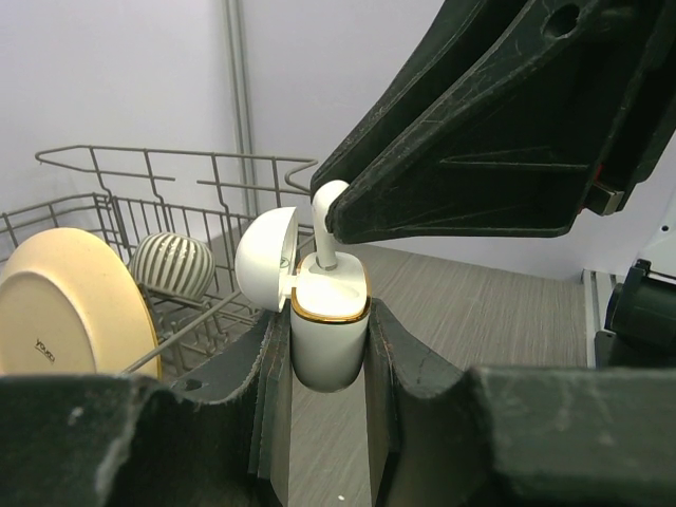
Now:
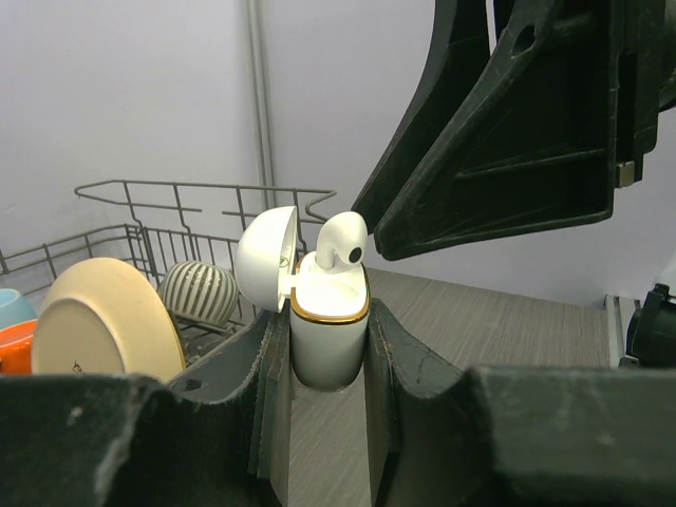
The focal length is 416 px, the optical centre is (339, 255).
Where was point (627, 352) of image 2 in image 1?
[606, 326]
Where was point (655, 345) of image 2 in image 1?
[634, 320]
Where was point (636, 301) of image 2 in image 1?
[612, 276]
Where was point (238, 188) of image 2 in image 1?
[213, 156]
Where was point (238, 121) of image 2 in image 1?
[213, 86]
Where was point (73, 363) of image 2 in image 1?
[35, 341]
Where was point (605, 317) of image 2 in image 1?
[582, 291]
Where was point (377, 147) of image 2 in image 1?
[359, 116]
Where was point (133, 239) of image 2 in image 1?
[102, 209]
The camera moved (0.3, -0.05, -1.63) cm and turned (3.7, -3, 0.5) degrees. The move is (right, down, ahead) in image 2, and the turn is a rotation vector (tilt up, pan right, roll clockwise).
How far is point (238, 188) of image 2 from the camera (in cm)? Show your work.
In image 1: (213, 156)
Lens distortion: small
With the camera's turn undone = (213, 156) rotated by (-3.7, 3, -0.5) degrees = (237, 186)
Parallax in y = 186 - 188 = -2 px, too small to triangulate
Depth ≈ 51.6 cm
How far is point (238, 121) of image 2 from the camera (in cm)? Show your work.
In image 1: (213, 86)
Lens distortion: small
With the camera's turn undone = (213, 86) rotated by (-3.7, 3, -0.5) degrees = (238, 120)
Parallax in y = 120 - 121 = -1 px, too small to triangulate
Depth ≈ 89.7 cm
